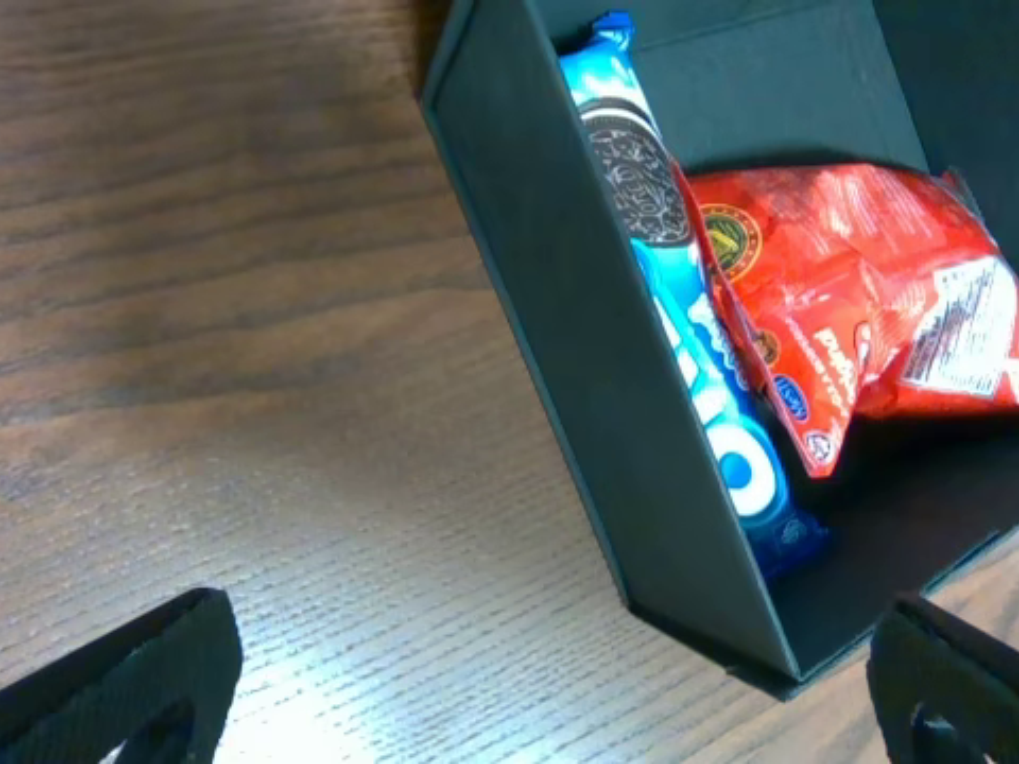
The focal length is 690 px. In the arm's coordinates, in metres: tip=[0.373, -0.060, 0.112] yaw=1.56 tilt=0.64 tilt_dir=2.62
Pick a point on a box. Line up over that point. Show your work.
Box: at (979, 85)
Going straight down, the gripper lands at: (406, 529)
Offset right in the picture ≈ 0.204 m
Offset up in the picture ≈ 0.163 m
Picture right, in the arm's axes = (cos(yaw), sin(yaw)) = (cos(1.56), sin(1.56)) = (0.011, 1.000)
Picture up, in the arm's axes = (-sin(yaw), cos(yaw)) = (-1.000, 0.011)
Move = offset right × picture right + offset up × picture up = 0.204 × (0.011, 1.000) + 0.163 × (-1.000, 0.011) = (-0.161, 0.206) m
Target = tip + move = (0.373, -0.060) + (-0.161, 0.206) = (0.212, 0.146) m
Length of the move = √((-0.161)² + 0.206²) = 0.261 m
Already lined up (within 0.02 m)? 0.261 ≥ 0.02, so no
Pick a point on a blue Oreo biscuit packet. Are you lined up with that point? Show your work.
Blue Oreo biscuit packet: at (786, 533)
Going straight down, the gripper lands at: (406, 529)
Offset right in the picture ≈ 0.107 m
Offset up in the picture ≈ 0.000 m
Picture right, in the arm's axes = (cos(yaw), sin(yaw)) = (cos(1.56), sin(1.56)) = (0.011, 1.000)
Picture up, in the arm's axes = (-sin(yaw), cos(yaw)) = (-1.000, 0.011)
Move = offset right × picture right + offset up × picture up = 0.107 × (0.011, 1.000) + 0.000 × (-1.000, 0.011) = (0.001, 0.107) m
Target = tip + move = (0.373, -0.060) + (0.001, 0.107) = (0.374, 0.047) m
Length of the move = √(0.001² + 0.107²) = 0.107 m
Lined up (within 0.02 m)? 0.107 ≥ 0.02, so no
